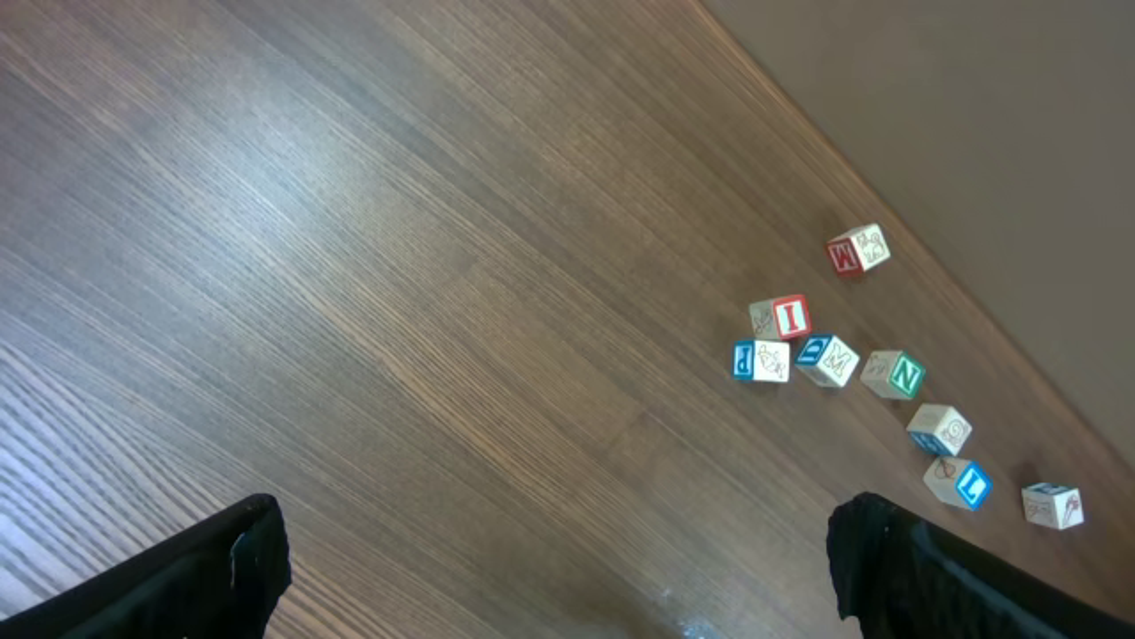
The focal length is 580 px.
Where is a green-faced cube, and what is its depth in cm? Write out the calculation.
Location: (892, 375)
Endpoints: (883, 396), (903, 354)
Size in pixels = √((903 - 883)² + (396 - 354)²) = 47 px
Real size ≈ 3.9 cm
Distance = focal length · real size / size in pixels = 580 · 3.9 / 47 = 48.1 cm
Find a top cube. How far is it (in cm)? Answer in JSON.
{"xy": [857, 249], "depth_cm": 45.9}
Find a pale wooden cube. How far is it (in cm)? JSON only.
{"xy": [1054, 506], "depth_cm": 49.7}
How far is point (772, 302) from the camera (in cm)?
43.6
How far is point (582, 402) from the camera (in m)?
0.421
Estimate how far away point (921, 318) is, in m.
0.511
